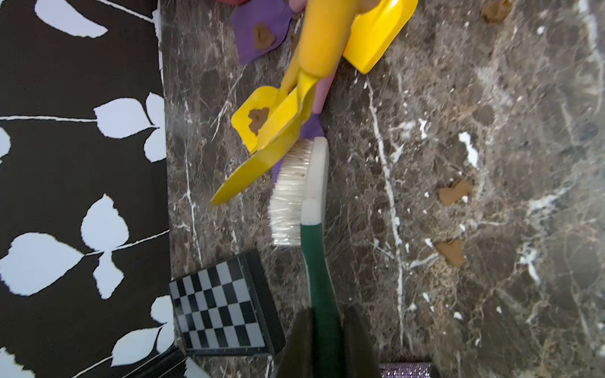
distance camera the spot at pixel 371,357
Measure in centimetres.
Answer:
7.2 cm
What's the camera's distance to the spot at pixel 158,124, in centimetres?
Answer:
59.2 cm
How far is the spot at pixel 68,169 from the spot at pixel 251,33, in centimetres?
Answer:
41.0 cm
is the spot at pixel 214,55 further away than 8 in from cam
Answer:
Yep
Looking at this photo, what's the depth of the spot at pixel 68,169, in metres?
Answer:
0.493 m
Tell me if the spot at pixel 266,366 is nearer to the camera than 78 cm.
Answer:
Yep
